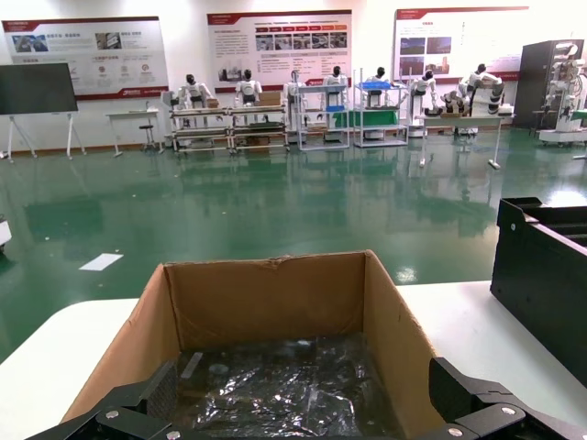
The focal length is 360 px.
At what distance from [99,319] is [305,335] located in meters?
0.341

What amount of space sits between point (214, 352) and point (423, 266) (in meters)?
2.020

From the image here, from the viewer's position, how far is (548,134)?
5696 mm

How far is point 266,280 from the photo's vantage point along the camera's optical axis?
16.32 inches

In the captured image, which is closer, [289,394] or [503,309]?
[289,394]

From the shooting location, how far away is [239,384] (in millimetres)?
372

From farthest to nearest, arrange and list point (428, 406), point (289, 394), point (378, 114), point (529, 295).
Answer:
point (378, 114)
point (529, 295)
point (289, 394)
point (428, 406)

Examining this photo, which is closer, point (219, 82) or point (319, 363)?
point (319, 363)

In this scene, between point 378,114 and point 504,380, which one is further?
point 378,114

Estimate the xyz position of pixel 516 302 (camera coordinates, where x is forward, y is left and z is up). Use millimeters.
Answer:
(528, -334, -125)

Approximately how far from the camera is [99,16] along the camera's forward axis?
22.357ft

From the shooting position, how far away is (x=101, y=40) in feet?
22.797

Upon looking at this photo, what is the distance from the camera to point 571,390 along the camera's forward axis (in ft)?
1.336

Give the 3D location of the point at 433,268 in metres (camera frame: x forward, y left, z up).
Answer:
(2.191, -0.869, -0.304)

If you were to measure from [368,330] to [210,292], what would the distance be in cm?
18.9

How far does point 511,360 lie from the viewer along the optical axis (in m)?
0.455

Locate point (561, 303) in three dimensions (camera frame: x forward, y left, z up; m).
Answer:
(0.437, -0.332, -0.105)

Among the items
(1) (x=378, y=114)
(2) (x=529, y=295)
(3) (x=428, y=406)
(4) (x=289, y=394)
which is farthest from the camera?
(1) (x=378, y=114)

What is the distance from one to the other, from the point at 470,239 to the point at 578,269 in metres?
2.349

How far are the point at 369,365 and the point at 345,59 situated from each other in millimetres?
7889

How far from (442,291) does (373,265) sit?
0.960 feet

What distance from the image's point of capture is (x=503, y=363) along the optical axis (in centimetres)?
45.1

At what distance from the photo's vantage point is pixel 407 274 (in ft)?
6.991
